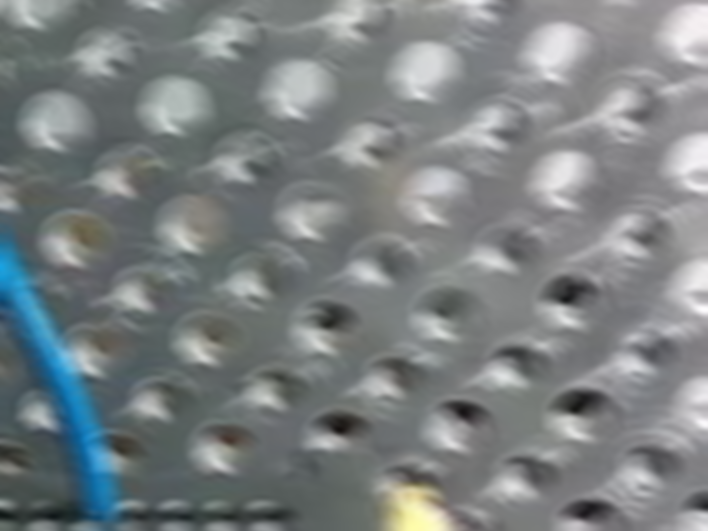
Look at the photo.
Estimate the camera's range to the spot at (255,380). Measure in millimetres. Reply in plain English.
248 millimetres or so.
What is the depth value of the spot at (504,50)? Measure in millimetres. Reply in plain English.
Estimated at 234 millimetres.
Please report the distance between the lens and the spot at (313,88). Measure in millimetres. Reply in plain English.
It's roughly 235 millimetres from the lens.
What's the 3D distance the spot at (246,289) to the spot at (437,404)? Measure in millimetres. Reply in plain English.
Approximately 38 millimetres.
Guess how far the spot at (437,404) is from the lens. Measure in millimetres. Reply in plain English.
I'd say 249 millimetres.
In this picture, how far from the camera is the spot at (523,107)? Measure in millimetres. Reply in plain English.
The spot at (523,107) sits about 236 millimetres away.
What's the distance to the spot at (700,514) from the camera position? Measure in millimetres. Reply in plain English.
Around 256 millimetres.
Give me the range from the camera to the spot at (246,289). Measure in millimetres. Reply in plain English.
Depth: 244 millimetres.
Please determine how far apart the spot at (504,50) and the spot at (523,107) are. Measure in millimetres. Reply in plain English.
Estimated: 10 millimetres.
